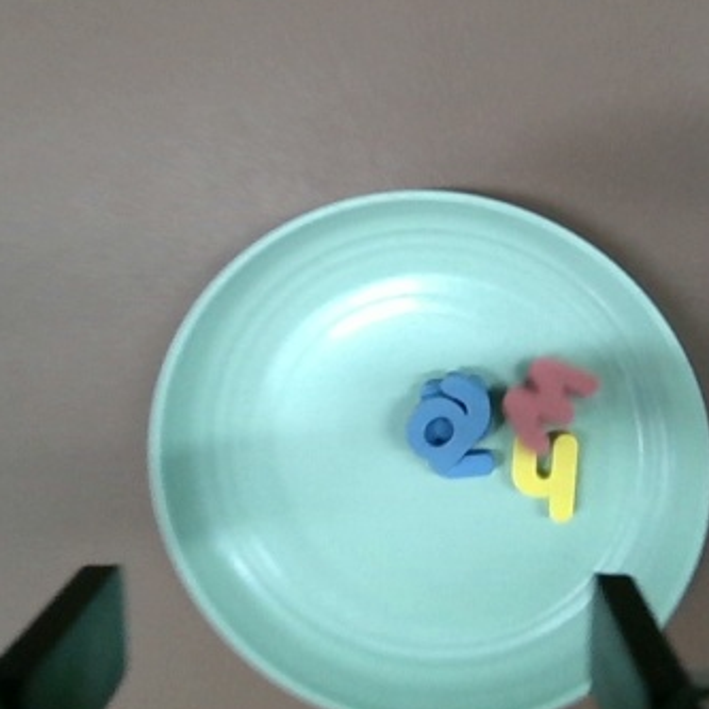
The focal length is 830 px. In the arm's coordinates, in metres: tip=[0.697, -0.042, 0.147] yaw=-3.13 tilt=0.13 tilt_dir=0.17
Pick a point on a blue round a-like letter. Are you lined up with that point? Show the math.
Blue round a-like letter: at (452, 426)
Spot straight below the gripper: (429, 438)
Offset right in the picture ≈ 0.008 m
Offset up in the picture ≈ 0.003 m
Picture right, in the arm's axes = (cos(yaw), sin(yaw)) = (cos(-3.13), sin(-3.13)) = (-1.000, -0.012)
Picture up, in the arm's axes = (-sin(yaw), cos(yaw)) = (0.012, -1.000)
Move = offset right × picture right + offset up × picture up = 0.008 × (-1.000, -0.012) + 0.003 × (0.012, -1.000) = (-0.008, -0.003) m
Goal = tip + move = (0.697, -0.042) + (-0.008, -0.003) = (0.689, -0.045) m
Length of the move = √((-0.008)² + (-0.003)²) = 0.009 m
Lined up (within 0.02 m)? 0.009 < 0.02, so yes
